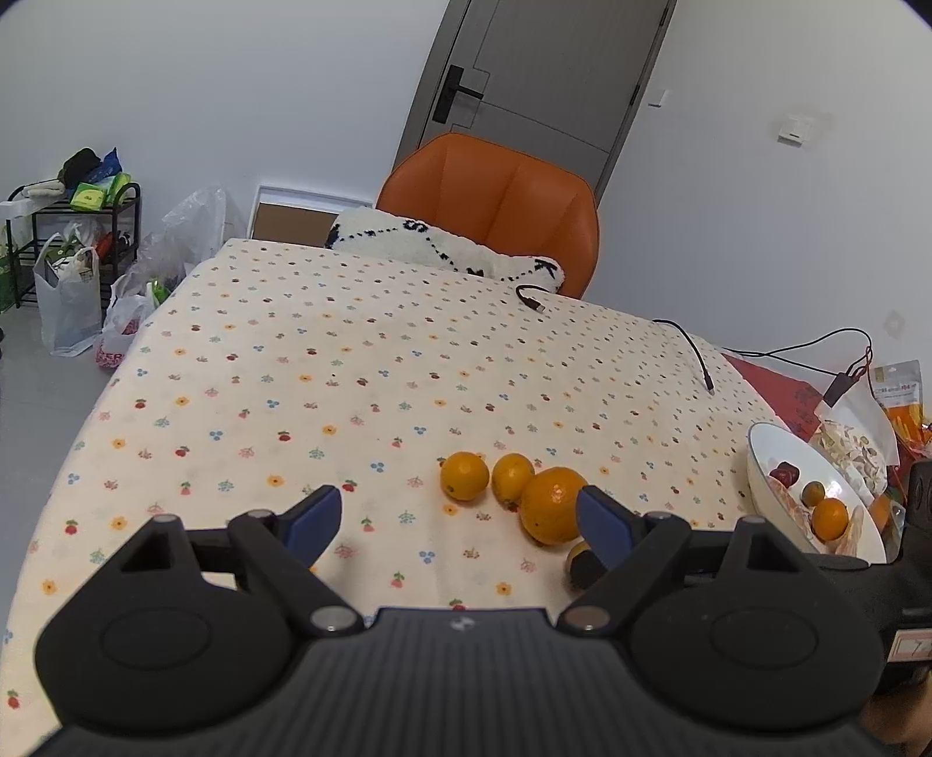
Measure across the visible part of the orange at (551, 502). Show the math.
Physical size ≈ 3.9 cm
Endpoints: (546, 544), (556, 467)
Size in the image = √((556 - 546)² + (544 - 467)²) = 78 px
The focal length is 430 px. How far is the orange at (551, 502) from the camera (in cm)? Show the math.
Depth = focal length × physical size / size in the image = 430 × 3.9 / 78 = 21.5 cm
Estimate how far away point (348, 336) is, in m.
0.320
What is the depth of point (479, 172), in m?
0.874
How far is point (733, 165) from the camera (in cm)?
104.6
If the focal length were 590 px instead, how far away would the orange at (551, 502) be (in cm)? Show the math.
Depth = focal length × physical size / size in the image = 590 × 3.9 / 78 = 29.5 cm
